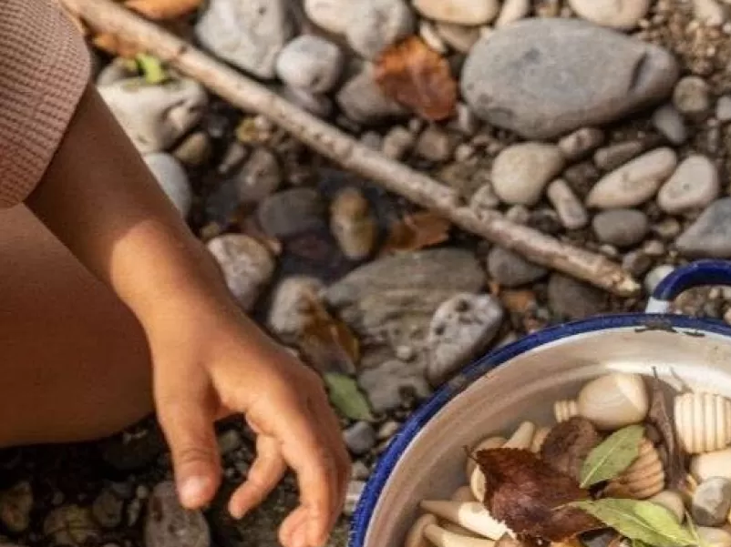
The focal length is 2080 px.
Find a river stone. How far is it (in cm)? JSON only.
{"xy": [563, 76], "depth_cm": 108.7}
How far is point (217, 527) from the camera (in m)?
1.040
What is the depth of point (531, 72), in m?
1.091
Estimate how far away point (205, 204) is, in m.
1.116
